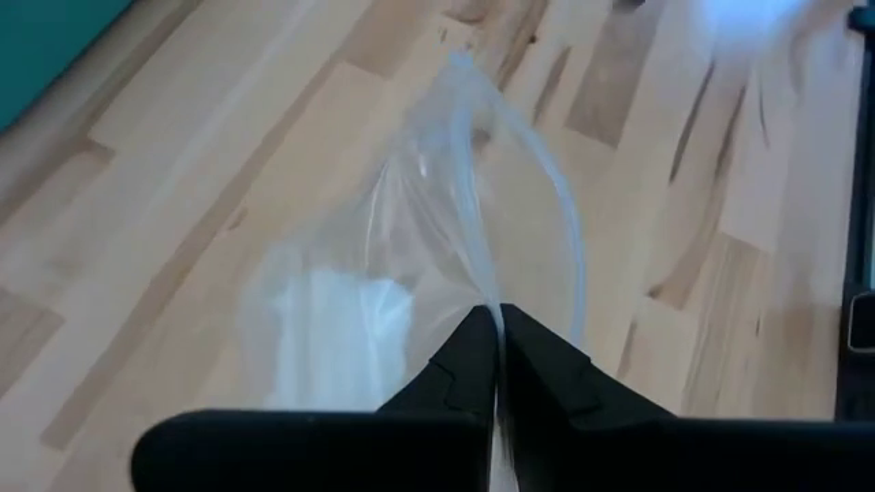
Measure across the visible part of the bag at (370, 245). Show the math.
Real size ≈ 22.3 cm
Opposite edges: (249, 284), (566, 184)
Size in pixels = √((566 - 249)² + (284 - 184)²) = 332 px
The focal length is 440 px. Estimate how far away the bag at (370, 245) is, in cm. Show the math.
Depth = focal length × real size / size in pixels = 440 × 22.3 / 332 = 29.6 cm
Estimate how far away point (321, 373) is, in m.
0.25
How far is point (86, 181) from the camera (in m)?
0.28
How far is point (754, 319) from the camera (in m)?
0.30
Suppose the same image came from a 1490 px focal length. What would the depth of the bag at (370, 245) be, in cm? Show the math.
Depth = focal length × real size / size in pixels = 1490 × 22.3 / 332 = 100.1 cm
